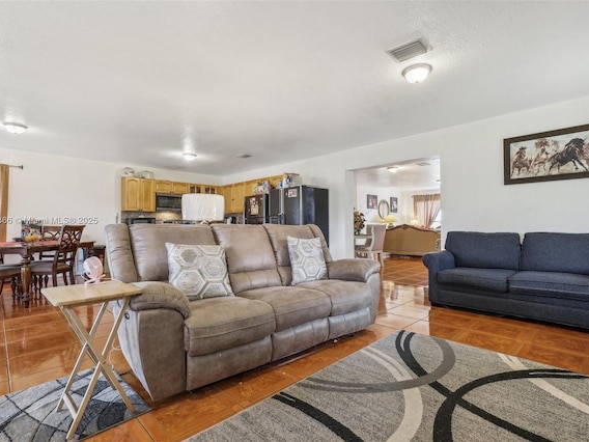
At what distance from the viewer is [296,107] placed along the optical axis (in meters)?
3.60

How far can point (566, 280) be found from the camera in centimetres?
281

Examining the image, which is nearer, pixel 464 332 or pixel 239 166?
pixel 464 332

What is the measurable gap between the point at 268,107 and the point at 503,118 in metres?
2.99

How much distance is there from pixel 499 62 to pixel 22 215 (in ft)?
24.2

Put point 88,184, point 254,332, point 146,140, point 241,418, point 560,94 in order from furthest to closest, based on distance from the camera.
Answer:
point 88,184, point 146,140, point 560,94, point 254,332, point 241,418

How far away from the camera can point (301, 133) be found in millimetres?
4589

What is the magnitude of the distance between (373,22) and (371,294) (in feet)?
6.98

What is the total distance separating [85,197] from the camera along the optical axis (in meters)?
6.24

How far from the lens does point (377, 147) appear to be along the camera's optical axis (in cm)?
520

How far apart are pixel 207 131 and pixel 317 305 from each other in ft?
10.6

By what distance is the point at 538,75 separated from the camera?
9.36 feet

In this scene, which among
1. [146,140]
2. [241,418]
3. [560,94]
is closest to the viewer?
[241,418]

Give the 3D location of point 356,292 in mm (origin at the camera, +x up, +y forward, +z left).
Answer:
(-604, 2604, -524)

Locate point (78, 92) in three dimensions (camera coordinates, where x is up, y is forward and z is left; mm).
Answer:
(1301, 3136, 2197)

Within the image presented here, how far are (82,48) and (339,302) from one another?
9.23ft

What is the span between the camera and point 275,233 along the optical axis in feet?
9.98

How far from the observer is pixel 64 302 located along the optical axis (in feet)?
4.26

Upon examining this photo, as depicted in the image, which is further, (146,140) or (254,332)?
(146,140)

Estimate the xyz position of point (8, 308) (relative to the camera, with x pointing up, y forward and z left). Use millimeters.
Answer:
(-1033, 3642, 3366)

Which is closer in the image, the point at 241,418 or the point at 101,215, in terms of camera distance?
the point at 241,418

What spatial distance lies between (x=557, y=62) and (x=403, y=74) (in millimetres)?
1286

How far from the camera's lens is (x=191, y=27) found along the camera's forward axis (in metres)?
2.12
